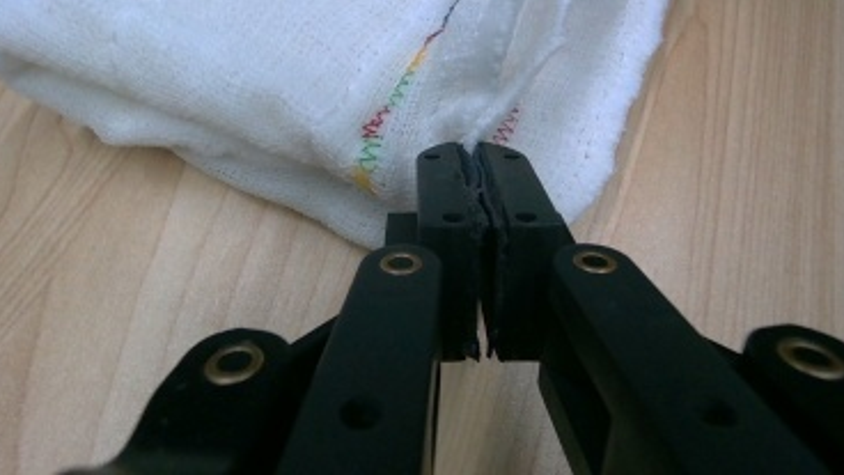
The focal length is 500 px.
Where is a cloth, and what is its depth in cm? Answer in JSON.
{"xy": [285, 51], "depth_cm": 10.3}
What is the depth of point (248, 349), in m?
0.063
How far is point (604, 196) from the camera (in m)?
0.126
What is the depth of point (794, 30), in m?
0.147
